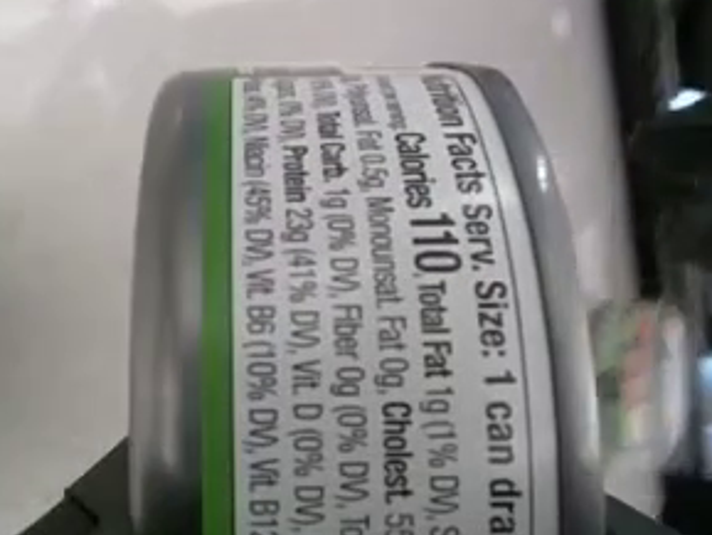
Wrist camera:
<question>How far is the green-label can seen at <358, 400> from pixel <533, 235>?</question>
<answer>That's roughly 19 mm.</answer>
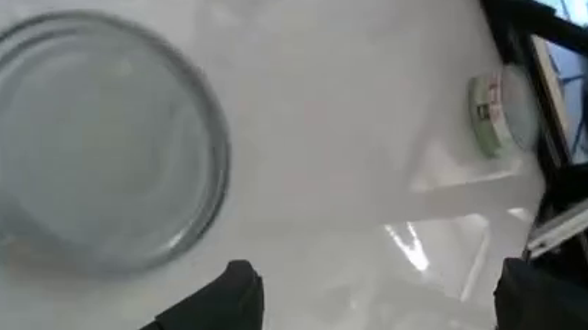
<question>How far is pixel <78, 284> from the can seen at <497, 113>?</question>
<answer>That's roughly 380 mm.</answer>
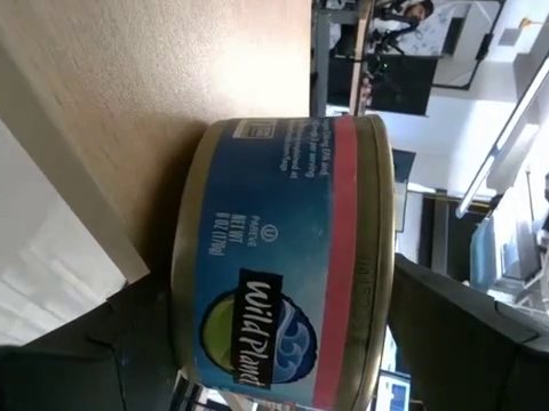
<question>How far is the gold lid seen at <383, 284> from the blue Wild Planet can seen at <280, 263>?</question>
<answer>That's roughly 22 mm.</answer>
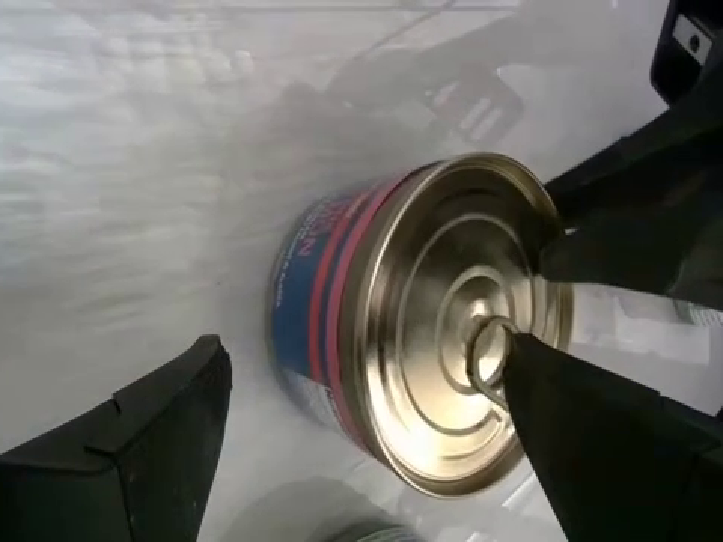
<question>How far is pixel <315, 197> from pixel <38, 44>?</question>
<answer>That's roughly 76 mm.</answer>
